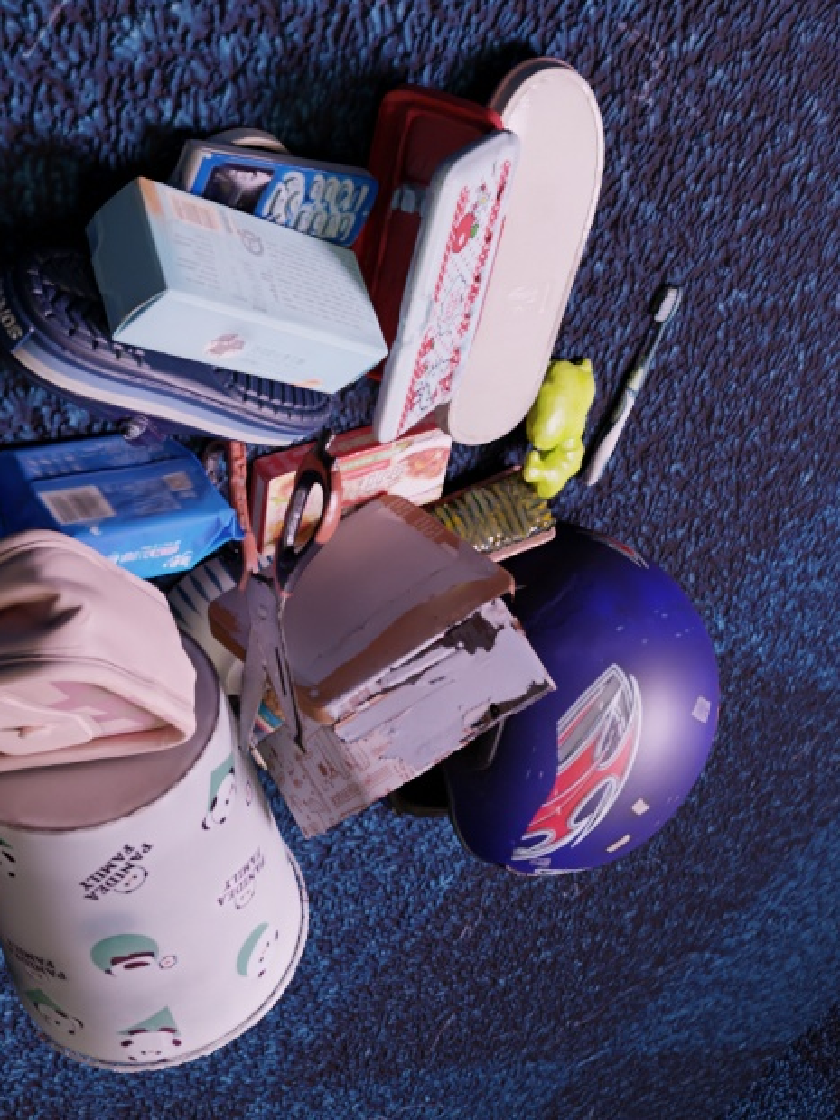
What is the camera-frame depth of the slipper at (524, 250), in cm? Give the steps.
Edges: (554, 57), (497, 438)
Real size parallel to the image plane ≈ 25.1 cm
Apparent size = sqrt((554 - 497)^2 + (438 - 57)^2) = 385 px
Focal length ≈ 1660 px
Depth = focal length * real size / apparent size = 1660 * 25.1 / 385 = 108.2 cm
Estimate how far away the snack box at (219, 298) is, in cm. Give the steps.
Edges: (90, 248), (388, 347)
Real size parallel to the image plane ≈ 17.4 cm
Apparent size = sqrt((388 - 90)^2 + (347 - 248)^2) = 314 px
Depth = focal length * real size / apparent size = 1660 * 17.4 / 314 = 92.0 cm
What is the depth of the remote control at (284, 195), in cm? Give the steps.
Edges: (183, 145), (370, 211)
Real size parallel to the image plane ≈ 11.3 cm
Apparent size = sqrt((370 - 183)^2 + (211 - 145)^2) = 198 px
Depth = focal length * real size / apparent size = 1660 * 11.3 / 198 = 94.7 cm
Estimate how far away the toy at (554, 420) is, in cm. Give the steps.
Edges: (570, 360), (542, 499)
Real size parallel to the image plane ≈ 10.5 cm
Apparent size = sqrt((570 - 542)^2 + (499 - 360)^2) = 142 px
Depth = focal length * real size / apparent size = 1660 * 10.5 / 142 = 122.7 cm
